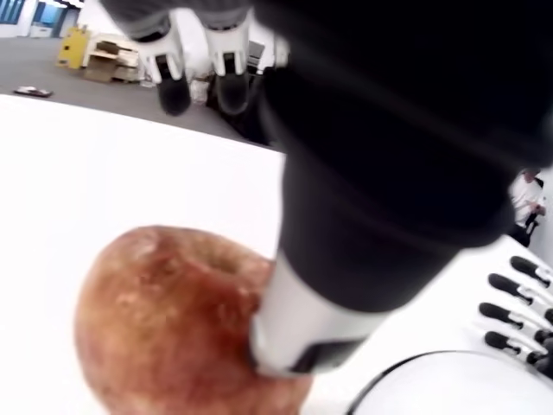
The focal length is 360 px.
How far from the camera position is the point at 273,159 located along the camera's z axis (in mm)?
533

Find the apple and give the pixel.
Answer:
[165,320]

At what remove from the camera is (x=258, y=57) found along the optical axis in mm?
4404
